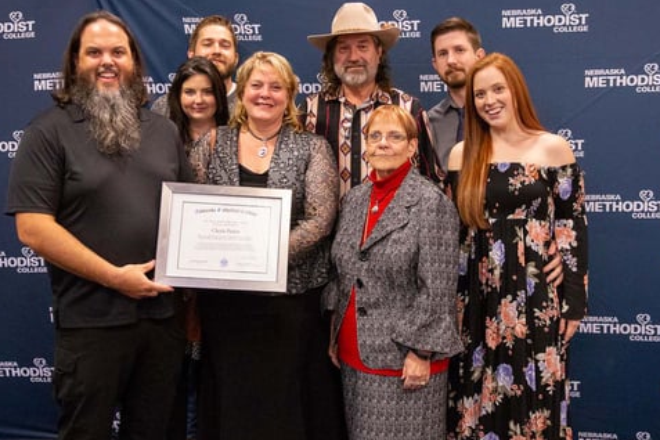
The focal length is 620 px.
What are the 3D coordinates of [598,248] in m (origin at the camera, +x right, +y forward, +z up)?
(1.37, 3.23, -0.15)

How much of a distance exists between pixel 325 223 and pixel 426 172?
1.98 feet

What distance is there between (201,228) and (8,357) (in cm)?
208

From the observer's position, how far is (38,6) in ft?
11.0

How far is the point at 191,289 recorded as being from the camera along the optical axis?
8.29 feet

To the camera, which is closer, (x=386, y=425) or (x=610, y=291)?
(x=386, y=425)

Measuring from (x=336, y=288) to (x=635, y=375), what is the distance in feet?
5.89

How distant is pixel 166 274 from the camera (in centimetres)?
208

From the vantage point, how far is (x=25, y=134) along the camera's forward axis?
6.53ft

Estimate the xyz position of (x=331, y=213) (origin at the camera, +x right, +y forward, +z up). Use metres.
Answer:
(0.00, 2.42, 0.02)

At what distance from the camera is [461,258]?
2439 millimetres

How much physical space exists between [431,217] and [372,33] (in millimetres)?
977

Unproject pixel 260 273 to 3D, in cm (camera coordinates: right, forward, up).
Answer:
(-24, 213, -18)

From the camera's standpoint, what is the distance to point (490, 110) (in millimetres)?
2357

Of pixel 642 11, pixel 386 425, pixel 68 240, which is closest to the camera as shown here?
pixel 68 240

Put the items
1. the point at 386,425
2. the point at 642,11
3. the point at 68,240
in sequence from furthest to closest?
the point at 642,11 → the point at 386,425 → the point at 68,240

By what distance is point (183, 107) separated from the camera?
2739 mm

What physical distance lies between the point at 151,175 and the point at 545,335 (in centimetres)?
153

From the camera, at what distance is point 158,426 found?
7.33 feet

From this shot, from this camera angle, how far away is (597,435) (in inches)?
128

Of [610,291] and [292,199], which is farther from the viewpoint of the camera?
[610,291]

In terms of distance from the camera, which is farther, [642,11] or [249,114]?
[642,11]

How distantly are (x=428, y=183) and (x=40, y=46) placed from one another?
7.65 ft
